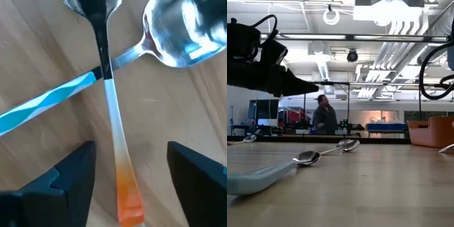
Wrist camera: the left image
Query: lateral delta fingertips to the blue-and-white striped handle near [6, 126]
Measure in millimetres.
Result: Left: 58 millimetres
